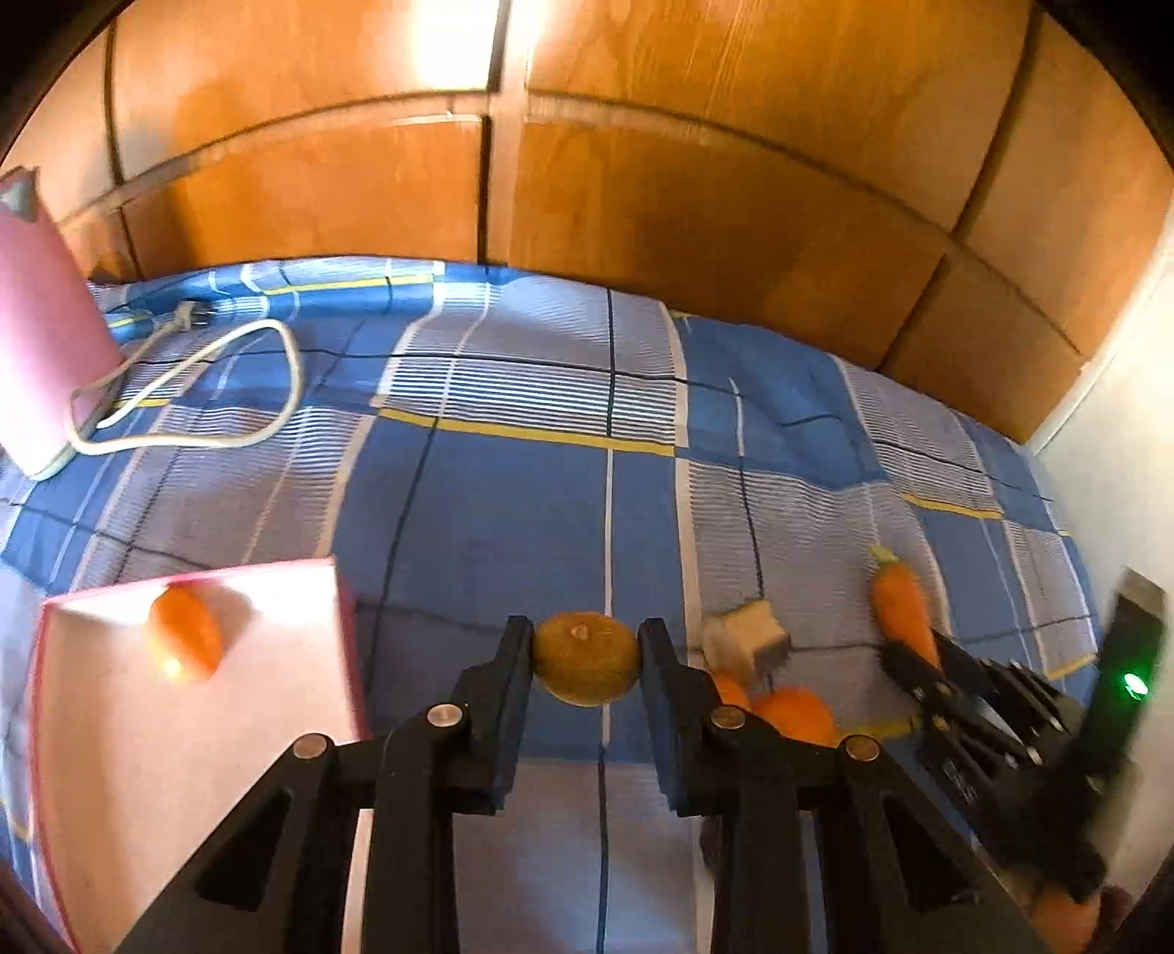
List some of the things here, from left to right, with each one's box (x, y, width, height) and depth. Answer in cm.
- blue plaid tablecloth: [0, 258, 1098, 692]; 22.9 cm
- beige cube: [702, 600, 89, 86]; 16.5 cm
- orange fruit: [752, 687, 85, 60]; 14.7 cm

